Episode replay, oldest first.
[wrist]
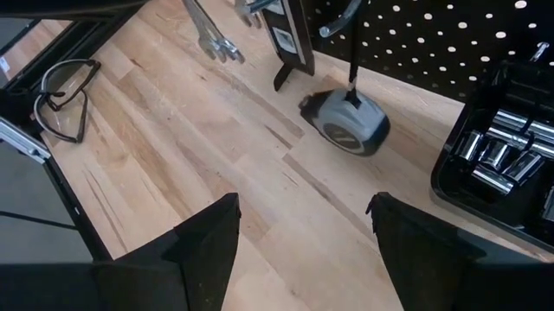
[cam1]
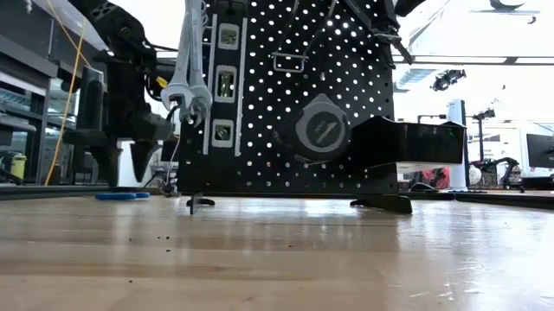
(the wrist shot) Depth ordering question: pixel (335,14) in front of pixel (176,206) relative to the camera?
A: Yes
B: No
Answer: A: Yes
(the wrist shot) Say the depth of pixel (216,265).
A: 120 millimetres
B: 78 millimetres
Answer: B: 78 millimetres
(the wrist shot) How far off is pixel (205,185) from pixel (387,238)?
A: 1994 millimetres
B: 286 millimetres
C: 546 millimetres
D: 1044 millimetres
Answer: B: 286 millimetres
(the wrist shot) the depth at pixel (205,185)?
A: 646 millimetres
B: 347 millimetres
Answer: B: 347 millimetres
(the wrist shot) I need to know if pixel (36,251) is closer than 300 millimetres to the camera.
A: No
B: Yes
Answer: A: No
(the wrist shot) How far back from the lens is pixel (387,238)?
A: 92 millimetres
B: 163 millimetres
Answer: A: 92 millimetres
